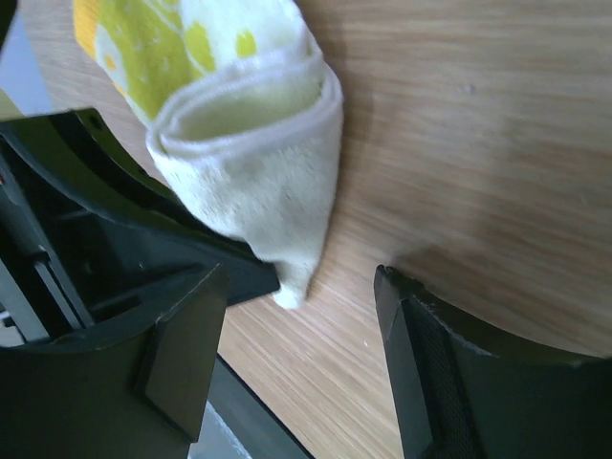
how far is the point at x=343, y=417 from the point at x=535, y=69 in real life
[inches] 7.9 in
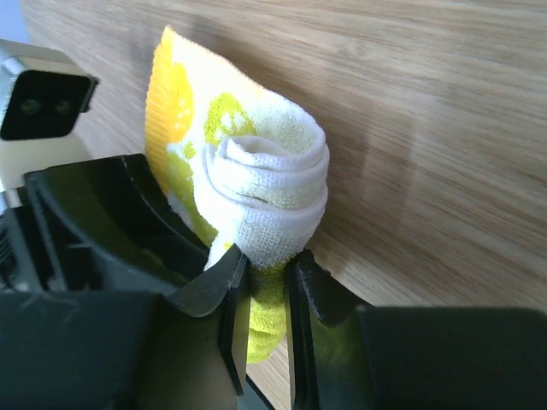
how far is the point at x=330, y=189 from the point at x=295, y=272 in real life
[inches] 1.7 in
